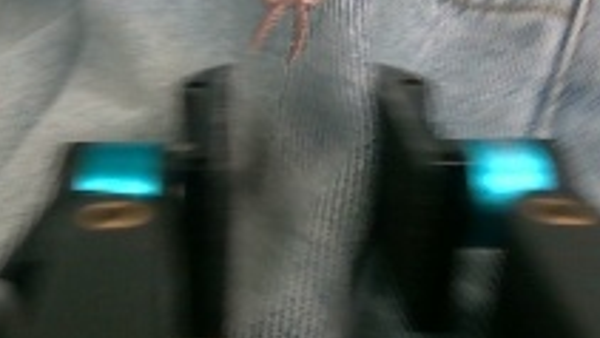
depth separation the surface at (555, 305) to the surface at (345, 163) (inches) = 1.5
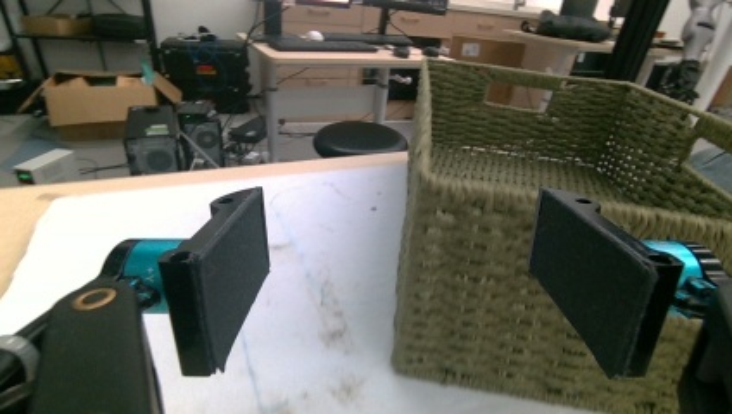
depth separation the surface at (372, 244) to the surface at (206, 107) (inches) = 50.9
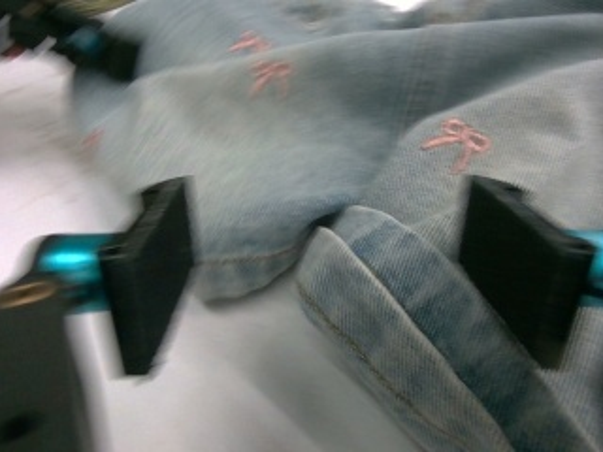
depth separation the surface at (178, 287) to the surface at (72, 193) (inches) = 4.3
